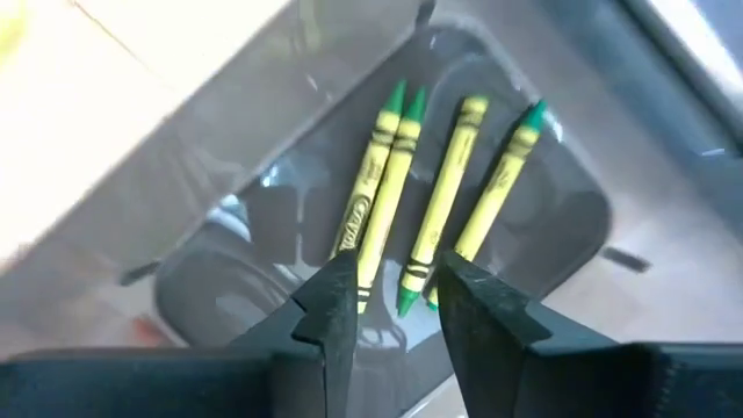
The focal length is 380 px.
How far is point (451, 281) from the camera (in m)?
0.091
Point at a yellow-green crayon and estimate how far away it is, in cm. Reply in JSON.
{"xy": [473, 109], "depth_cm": 15.0}
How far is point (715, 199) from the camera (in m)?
0.162
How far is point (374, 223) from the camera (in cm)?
15.1
